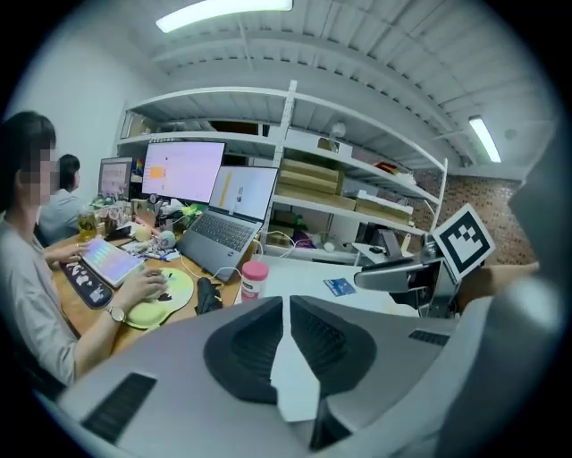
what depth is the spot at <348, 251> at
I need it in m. From the lens, the spot at <348, 251> is about 1.50 meters away.
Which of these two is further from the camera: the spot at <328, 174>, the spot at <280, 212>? Between the spot at <280, 212> and the spot at <328, 174>, the one that lies farther from the camera is the spot at <280, 212>.
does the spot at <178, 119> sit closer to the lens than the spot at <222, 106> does No.
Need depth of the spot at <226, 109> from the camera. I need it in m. The range from the camera to the spot at <226, 109> is 1.28 meters.
